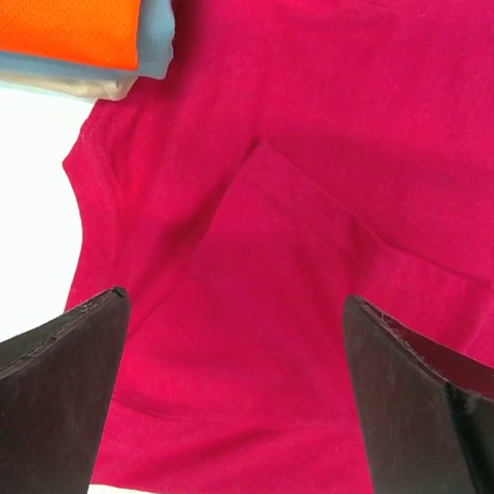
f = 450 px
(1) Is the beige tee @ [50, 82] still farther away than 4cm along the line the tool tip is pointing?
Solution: yes
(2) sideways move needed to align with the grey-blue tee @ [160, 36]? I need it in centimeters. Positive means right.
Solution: -2.9
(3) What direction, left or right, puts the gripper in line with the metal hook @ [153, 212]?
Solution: not in frame
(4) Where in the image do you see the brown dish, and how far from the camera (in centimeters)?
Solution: not in this picture
